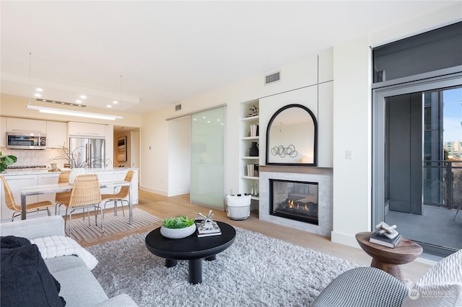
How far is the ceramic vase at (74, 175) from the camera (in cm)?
363.2
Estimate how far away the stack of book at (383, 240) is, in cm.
182.0
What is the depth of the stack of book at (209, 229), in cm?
227.1
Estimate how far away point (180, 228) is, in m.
2.18
